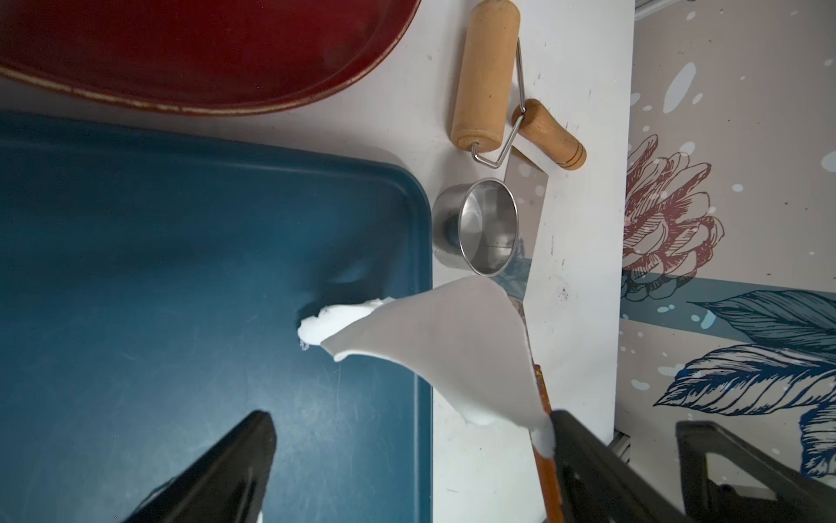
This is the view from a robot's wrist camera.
Question: Poking the blue board at pixel column 175, row 246 so it moves away from the image's vertical centre line: right or left side?
Answer: right

Question: Which vertical edge of the picture, left or right, is nearest to the blue board at pixel column 175, row 246?
Answer: left

Question: If the gripper must move toward the wooden roller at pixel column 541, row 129, should it shift right or left in this view?
Answer: right

